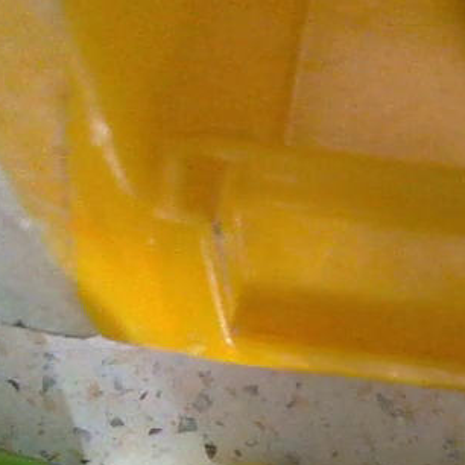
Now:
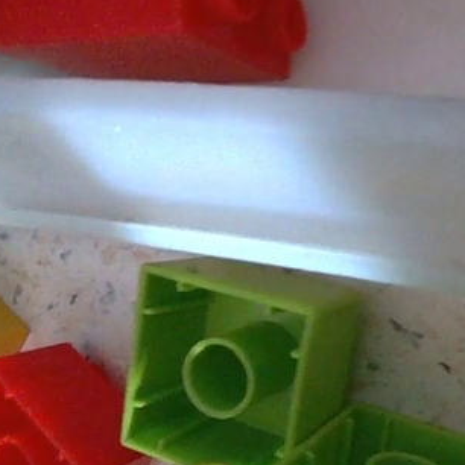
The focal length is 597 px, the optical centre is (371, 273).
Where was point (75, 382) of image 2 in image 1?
out of view
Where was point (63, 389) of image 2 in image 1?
out of view
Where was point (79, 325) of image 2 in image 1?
out of view
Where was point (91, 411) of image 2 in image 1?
out of view
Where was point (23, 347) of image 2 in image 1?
out of view
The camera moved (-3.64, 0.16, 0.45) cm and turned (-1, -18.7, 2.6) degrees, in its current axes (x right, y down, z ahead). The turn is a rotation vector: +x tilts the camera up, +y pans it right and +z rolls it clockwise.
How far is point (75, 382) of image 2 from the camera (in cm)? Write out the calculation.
In image 1: out of view, so can't triangulate
Depth ≈ 11.8 cm
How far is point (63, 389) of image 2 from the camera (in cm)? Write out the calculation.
In image 1: out of view, so can't triangulate
Depth ≈ 11.5 cm
